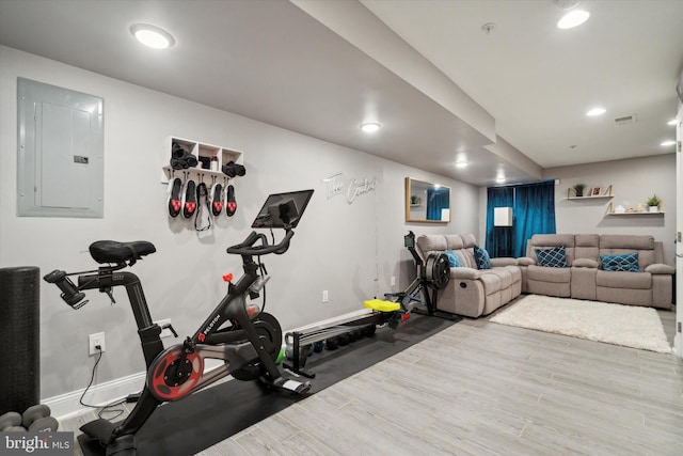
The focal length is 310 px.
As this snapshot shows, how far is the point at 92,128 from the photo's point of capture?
2076mm

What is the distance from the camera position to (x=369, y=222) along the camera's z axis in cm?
434

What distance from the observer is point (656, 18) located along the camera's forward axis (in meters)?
2.03

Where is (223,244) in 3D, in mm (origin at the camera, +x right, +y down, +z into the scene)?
(-1021, 139, 2727)

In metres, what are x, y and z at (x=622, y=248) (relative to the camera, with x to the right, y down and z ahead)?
(4.77, 0.34, 5.34)

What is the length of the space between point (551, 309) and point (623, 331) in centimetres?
100

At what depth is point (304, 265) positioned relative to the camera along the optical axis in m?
3.42

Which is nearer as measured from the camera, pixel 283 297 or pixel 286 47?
pixel 286 47

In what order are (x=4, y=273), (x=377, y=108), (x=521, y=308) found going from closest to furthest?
1. (x=4, y=273)
2. (x=377, y=108)
3. (x=521, y=308)

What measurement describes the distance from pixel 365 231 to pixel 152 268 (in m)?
2.62

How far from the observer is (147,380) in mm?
1621

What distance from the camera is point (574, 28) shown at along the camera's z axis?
2.13 m

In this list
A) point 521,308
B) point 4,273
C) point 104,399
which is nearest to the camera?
point 4,273

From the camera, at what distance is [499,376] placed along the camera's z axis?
8.22 ft

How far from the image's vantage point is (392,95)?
249cm

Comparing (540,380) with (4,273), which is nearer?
(4,273)

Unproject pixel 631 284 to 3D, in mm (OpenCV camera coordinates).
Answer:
(4302, 840, 4676)

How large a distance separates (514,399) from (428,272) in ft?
6.91

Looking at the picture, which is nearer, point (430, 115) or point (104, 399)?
point (104, 399)

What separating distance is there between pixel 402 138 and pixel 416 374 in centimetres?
247

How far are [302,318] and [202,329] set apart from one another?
1.56m

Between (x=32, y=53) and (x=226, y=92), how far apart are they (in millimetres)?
1107

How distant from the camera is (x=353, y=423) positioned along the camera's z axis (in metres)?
1.89
